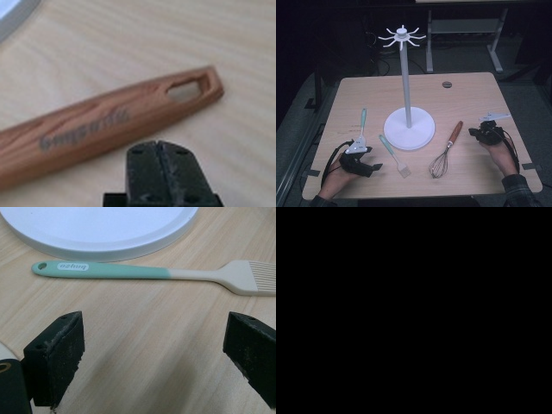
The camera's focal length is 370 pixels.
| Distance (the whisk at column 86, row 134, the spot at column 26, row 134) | 2.4 cm |
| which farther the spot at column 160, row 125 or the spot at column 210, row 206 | the spot at column 160, row 125 |
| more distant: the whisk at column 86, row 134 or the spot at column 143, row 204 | the whisk at column 86, row 134 |
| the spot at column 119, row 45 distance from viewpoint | 20.3 cm |
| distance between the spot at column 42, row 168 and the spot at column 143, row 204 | 8.4 cm |
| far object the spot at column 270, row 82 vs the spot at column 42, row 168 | the spot at column 270, row 82 |
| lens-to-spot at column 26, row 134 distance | 14.6 cm |
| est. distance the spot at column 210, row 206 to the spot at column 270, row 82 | 12.8 cm |
